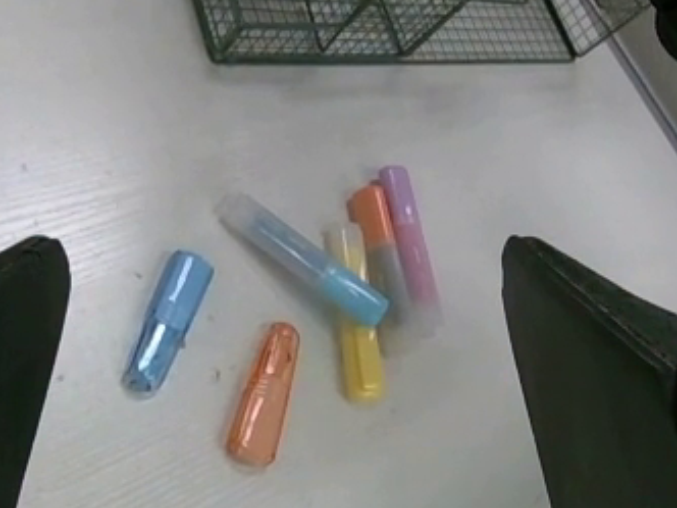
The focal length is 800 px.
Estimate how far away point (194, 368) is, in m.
0.45
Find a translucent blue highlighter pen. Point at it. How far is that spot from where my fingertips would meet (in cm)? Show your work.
Where the fingertips would meet: pixel (282, 251), depth ≈ 14.9 cm
Translucent blue highlighter pen: pixel (241, 213), depth ≈ 50.2 cm
Forward = object depth - fingertip depth = 50.2 - 14.9 = 35.3 cm
Right of the fingertips ≈ -3.9 cm
Down from the fingertips ≈ 1.4 cm
Distance = √(forward² + right² + down²) = √(35.3² + (-3.9)² + 1.4²) = 35.5 cm
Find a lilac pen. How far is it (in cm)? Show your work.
Location: (423, 315)
Edges: (398, 166), (425, 338)
Apparent span = √((425 - 398)² + (338 - 166)²) = 174 px
Physical span ≈ 12.2 cm
Distance from the camera = focal length · physical span / apparent span = 800 · 12.2 / 174 = 56.1 cm
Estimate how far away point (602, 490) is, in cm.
9.9
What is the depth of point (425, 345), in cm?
53.9
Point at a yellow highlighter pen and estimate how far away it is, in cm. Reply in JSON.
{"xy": [359, 345], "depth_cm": 49.6}
